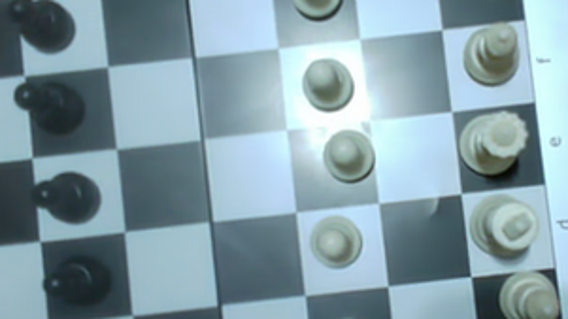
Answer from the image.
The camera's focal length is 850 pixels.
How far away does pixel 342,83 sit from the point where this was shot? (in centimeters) About 22.7 cm.
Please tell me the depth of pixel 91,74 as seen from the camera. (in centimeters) About 24.0 cm.
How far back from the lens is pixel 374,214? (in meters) About 0.228 m.
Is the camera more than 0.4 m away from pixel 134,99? Nope.
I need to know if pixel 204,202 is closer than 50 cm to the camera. Yep.
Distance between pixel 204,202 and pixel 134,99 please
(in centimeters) About 3.4 cm.
